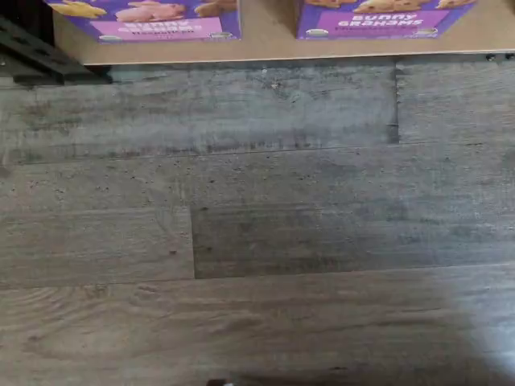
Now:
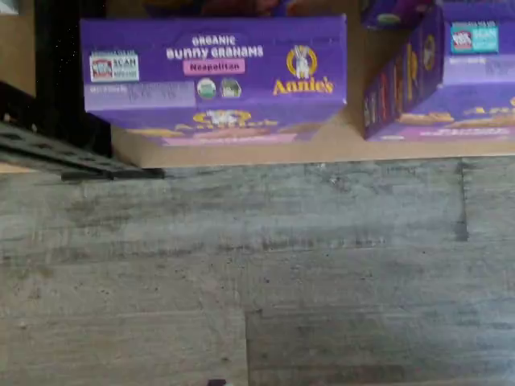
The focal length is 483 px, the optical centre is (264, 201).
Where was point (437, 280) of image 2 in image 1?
[369, 179]
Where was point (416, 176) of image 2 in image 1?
[352, 82]
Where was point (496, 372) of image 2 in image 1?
[421, 264]
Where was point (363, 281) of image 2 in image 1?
[301, 181]
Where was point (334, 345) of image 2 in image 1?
[273, 239]
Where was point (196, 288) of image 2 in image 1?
[145, 187]
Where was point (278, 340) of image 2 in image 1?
[222, 235]
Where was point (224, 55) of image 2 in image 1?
out of view
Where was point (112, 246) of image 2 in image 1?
[64, 148]
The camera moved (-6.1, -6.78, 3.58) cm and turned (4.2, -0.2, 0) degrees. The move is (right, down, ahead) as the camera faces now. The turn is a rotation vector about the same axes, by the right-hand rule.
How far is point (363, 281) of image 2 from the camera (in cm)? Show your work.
In image 1: (301, 181)
Lens distortion: small
Corrected for the turn = (301, 181) rotated by (-4.2, 0.2, 0) degrees = (303, 216)
Parallax in y = 216 - 281 = -65 px
Pixels from centre = 216 - 201 = 15 px
Depth = (focal length * move down - pixels from centre * move ahead) / parallax = (483 * (-6.78) - 15 * 3.58) / (-65) = (-3274.74 - 53.7) / (-65) = -3328.44 / (-65) = 51.2 cm
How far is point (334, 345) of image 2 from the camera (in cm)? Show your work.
In image 1: (273, 239)
Lens distortion: small
Corrected for the turn = (273, 239) rotated by (-4.2, 0.2, 0) degrees = (275, 275)
Parallax in y = 275 - 345 = -70 px
Pixels from centre = 275 - 201 = 74 px
Depth = (focal length * move down - pixels from centre * move ahead) / parallax = (483 * (-6.78) - 74 * 3.58) / (-70) = (-3274.74 - 264.92) / (-70) = -3539.66 / (-70) = 50.6 cm
